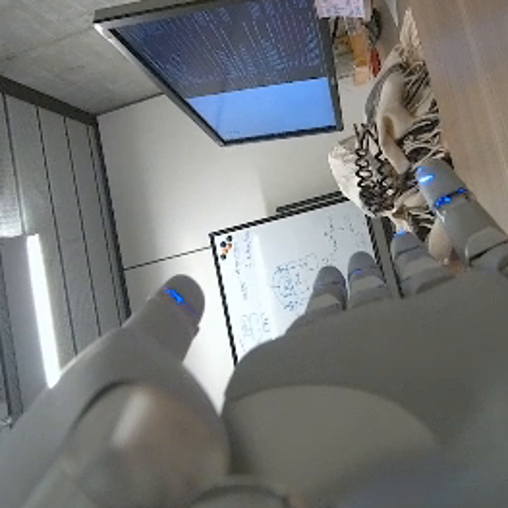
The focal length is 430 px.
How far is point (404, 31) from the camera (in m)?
0.718
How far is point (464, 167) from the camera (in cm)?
45.3
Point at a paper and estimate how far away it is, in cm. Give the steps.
Position in the image: (338, 0)
Edge pixels: (315, 2), (364, 2)
Size in pixels = 364 - 315 = 49 px
Actual size ~ 7.4 cm
Distance = focal length * actual size / size in pixels = 430 * 7.4 / 49 = 64.9 cm
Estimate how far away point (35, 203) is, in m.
1.963
